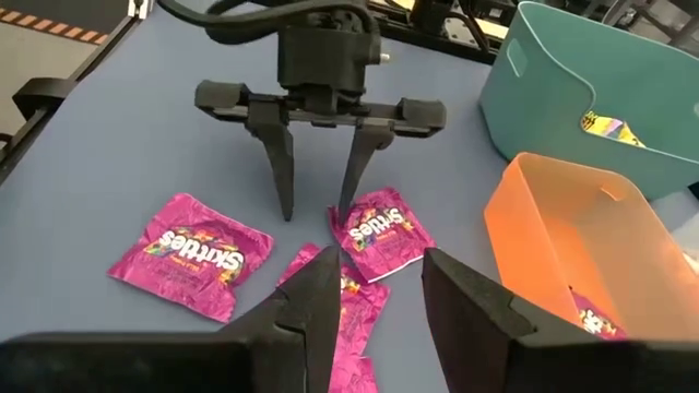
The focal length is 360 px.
If the image is split into two equal columns numbered 0 and 1 from the right, which holds the orange bin at <581, 239>, column 1 or column 0?
column 0
If the robot shifts sideways to the camera's left, does it go toward or away from the orange bin at <581, 239>?
away from
If the magenta packet at <198, 252> gets towed away from the middle of the image, which side goes first, right or left?
left
To keep clear of the magenta packet at <198, 252>, which way should the gripper head, left or right, from the camera's view?
right
